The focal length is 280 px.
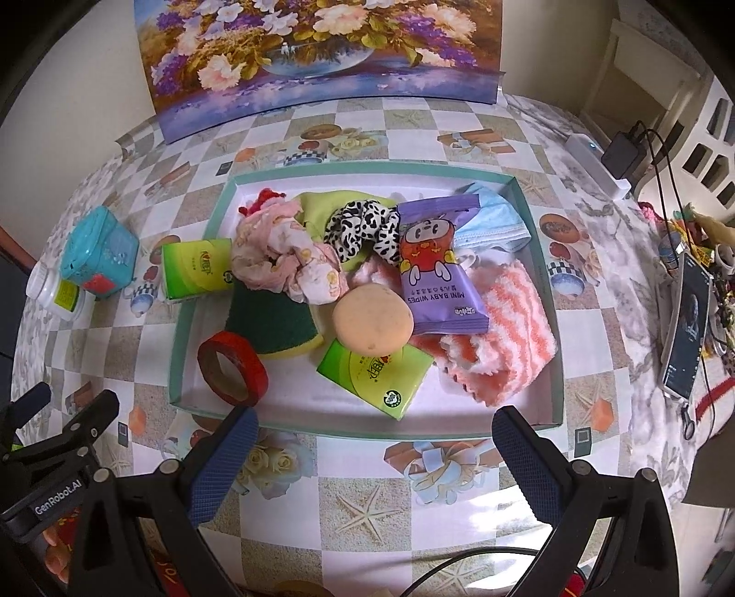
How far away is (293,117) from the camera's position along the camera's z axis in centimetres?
32.1

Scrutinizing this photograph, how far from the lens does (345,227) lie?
187 mm

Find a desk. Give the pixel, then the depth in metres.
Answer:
(368, 501), 0.173 metres

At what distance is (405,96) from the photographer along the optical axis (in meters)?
0.33

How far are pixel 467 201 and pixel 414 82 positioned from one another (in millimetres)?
323

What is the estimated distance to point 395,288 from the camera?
0.20 metres

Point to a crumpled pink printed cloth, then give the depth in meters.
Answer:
(285,262), 0.172 meters

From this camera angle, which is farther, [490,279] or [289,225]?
[490,279]

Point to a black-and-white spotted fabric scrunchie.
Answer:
(363, 228)

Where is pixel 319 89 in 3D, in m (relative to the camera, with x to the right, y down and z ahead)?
(-0.082, -0.361, 0.317)

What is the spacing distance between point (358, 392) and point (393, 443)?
49 millimetres

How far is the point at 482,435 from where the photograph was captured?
6.38 inches

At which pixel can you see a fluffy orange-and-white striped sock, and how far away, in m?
[501, 345], 0.153 m

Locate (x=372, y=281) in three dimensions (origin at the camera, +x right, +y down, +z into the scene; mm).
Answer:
(0, -32, 211)

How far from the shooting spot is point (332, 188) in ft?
0.85

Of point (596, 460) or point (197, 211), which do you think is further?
point (197, 211)

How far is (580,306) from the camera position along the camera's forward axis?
0.698 feet

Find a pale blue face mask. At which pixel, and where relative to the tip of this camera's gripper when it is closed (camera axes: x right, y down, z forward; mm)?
(492, 225), offset (99, -119, 82)

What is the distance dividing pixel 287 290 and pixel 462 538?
0.22m

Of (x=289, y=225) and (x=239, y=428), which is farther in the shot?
(x=289, y=225)

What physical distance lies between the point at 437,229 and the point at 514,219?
4.27 inches

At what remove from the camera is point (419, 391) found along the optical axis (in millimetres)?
195

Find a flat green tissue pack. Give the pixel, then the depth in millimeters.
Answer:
(375,372), 176 millimeters
